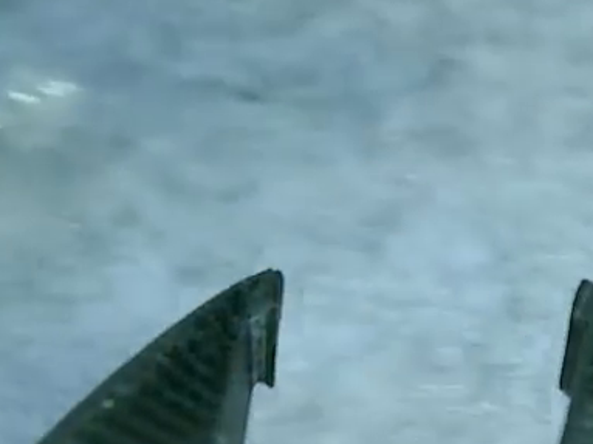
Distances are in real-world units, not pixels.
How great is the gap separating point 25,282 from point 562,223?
0.139 meters

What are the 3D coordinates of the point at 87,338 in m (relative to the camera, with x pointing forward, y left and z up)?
(0.193, 0.055, -0.030)

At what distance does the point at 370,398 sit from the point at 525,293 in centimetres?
5.2

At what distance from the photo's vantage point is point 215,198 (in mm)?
178

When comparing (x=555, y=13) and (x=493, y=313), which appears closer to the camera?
(x=555, y=13)

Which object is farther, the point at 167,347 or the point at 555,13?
the point at 555,13

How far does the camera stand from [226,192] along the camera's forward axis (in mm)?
177

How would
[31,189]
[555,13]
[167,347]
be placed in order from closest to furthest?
[167,347] → [555,13] → [31,189]

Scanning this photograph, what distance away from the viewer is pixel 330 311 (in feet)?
0.618

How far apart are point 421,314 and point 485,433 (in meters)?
0.042

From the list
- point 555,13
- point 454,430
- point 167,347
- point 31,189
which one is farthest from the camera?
point 454,430

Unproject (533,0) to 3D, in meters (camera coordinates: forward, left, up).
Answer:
(0.157, -0.055, 0.052)

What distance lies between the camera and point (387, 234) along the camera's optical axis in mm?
180

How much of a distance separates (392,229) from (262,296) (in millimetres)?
72

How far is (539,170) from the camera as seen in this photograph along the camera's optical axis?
172mm

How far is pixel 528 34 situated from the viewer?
15.9 centimetres

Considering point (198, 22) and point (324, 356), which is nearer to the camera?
point (198, 22)

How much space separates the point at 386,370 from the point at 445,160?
0.062m

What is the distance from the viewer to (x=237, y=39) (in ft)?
0.535

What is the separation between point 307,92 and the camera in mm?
167

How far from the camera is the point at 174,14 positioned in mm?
161

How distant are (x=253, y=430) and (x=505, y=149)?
4.02 inches

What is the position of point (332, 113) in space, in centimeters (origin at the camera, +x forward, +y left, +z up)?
(16.9, -0.9, 2.6)
